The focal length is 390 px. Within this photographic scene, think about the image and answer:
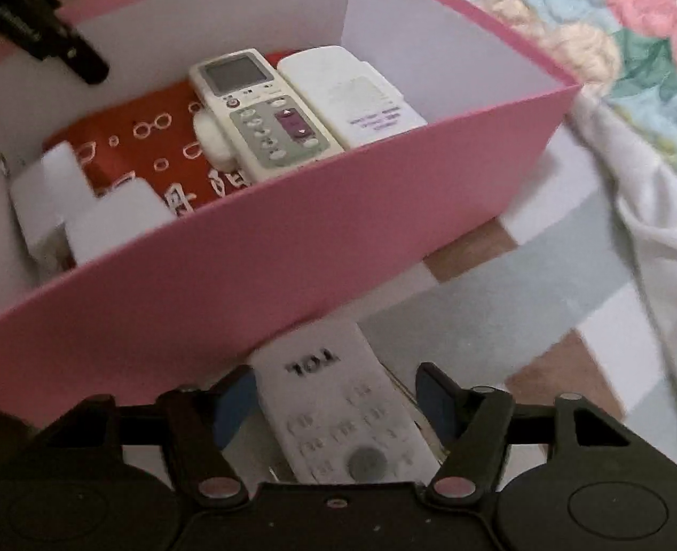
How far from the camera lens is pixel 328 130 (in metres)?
0.212

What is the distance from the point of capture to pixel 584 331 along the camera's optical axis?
210 millimetres

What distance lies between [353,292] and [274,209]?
0.097 meters

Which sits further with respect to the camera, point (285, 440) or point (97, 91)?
point (97, 91)

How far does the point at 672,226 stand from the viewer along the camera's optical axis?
166 millimetres

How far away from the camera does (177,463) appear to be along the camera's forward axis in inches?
2.48

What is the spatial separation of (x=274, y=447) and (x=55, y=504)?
0.126m

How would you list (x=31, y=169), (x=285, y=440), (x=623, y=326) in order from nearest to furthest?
1. (x=285, y=440)
2. (x=31, y=169)
3. (x=623, y=326)

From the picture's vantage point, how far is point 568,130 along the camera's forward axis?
0.752 feet

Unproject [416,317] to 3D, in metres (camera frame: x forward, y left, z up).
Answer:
(0.204, -0.041, -0.022)

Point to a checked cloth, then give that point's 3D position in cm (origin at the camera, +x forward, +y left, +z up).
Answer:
(518, 317), at (21.1, -10.3, -2.4)

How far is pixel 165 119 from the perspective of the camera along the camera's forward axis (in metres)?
0.237

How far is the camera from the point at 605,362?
0.660 ft

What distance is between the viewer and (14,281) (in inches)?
5.65

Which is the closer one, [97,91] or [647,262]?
[647,262]

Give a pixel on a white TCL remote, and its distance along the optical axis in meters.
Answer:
(341,409), 0.161 meters

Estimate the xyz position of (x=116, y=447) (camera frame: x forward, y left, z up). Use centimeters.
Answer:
(6.2, 4.3, -3.3)

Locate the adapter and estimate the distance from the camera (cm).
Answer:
(123, 222), 16.4 cm

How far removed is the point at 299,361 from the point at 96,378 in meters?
0.086

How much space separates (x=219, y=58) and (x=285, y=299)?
186 mm
